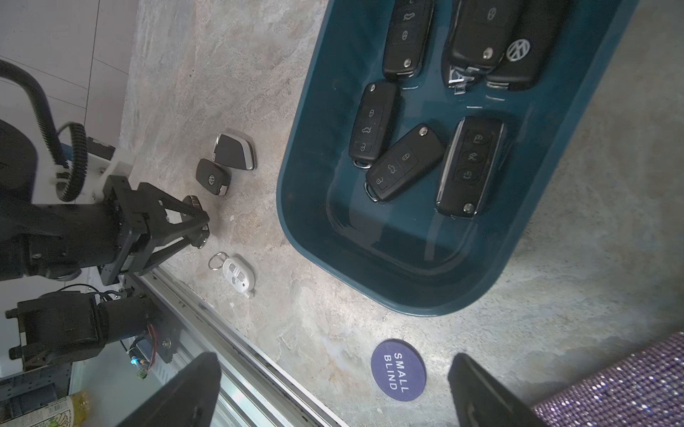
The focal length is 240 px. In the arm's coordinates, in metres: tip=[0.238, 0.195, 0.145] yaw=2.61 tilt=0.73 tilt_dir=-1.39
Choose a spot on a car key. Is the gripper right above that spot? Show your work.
Car key: pixel (409, 24)
Where the gripper would land: (388, 315)
Offset right in the picture ~ 0.008 m
Offset up in the picture ~ 0.210 m
Picture right, in the arm's axes = (cos(yaw), sin(yaw)) = (cos(2.61), sin(2.61)) = (-0.862, 0.507)
Picture up, in the arm's axes = (-sin(yaw), cos(yaw)) = (-0.507, -0.862)
Move = offset right * picture right + offset up * picture up = 0.008 * (-0.862, 0.507) + 0.210 * (-0.507, -0.862) = (-0.113, -0.177) m
Goal = tip + move = (0.238, 0.195) + (-0.113, -0.177) = (0.125, 0.018) m
Length of the move = sqrt((-0.113)**2 + (-0.177)**2) = 0.210 m
Lined up (within 0.02 m)? 0.210 >= 0.02, so no
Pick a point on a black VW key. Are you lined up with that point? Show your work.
Black VW key: pixel (483, 20)
Where the gripper would land: (388, 315)
Offset right in the picture ~ 0.057 m
Offset up in the picture ~ 0.176 m
Picture right, in the arm's axes = (cos(yaw), sin(yaw)) = (cos(2.61), sin(2.61)) = (-0.862, 0.507)
Picture up, in the arm's axes = (-sin(yaw), cos(yaw)) = (-0.507, -0.862)
Move = offset right * picture right + offset up * picture up = 0.057 * (-0.862, 0.507) + 0.176 * (-0.507, -0.862) = (-0.138, -0.123) m
Goal = tip + move = (0.238, 0.195) + (-0.138, -0.123) = (0.100, 0.072) m
Length of the move = sqrt((-0.138)**2 + (-0.123)**2) = 0.185 m
Lined up (within 0.02 m)? 0.185 >= 0.02, so no
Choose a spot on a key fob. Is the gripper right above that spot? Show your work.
Key fob: pixel (416, 152)
Where the gripper would land: (388, 315)
Offset right in the picture ~ 0.011 m
Offset up in the picture ~ 0.112 m
Picture right, in the arm's axes = (cos(yaw), sin(yaw)) = (cos(2.61), sin(2.61)) = (-0.862, 0.507)
Picture up, in the arm's axes = (-sin(yaw), cos(yaw)) = (-0.507, -0.862)
Move = offset right * picture right + offset up * picture up = 0.011 * (-0.862, 0.507) + 0.112 * (-0.507, -0.862) = (-0.066, -0.091) m
Goal = tip + move = (0.238, 0.195) + (-0.066, -0.091) = (0.172, 0.104) m
Length of the move = sqrt((-0.066)**2 + (-0.091)**2) = 0.112 m
Lined up (within 0.02 m)? 0.112 >= 0.02, so no
